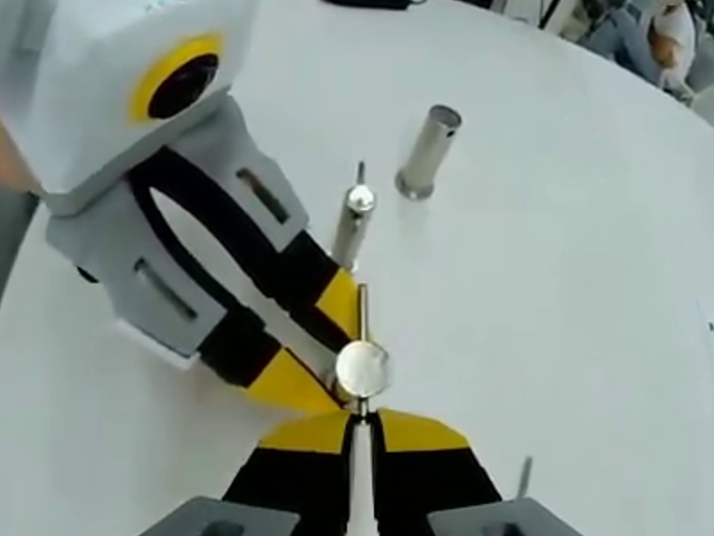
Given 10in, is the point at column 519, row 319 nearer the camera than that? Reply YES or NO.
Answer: YES
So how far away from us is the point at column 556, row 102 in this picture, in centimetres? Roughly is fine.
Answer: 35cm
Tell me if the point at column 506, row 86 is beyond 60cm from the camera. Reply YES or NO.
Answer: NO
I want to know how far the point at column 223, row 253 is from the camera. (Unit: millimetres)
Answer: 204mm
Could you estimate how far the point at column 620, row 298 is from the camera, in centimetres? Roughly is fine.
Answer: 24cm
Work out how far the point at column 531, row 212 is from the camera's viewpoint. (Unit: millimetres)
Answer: 261mm
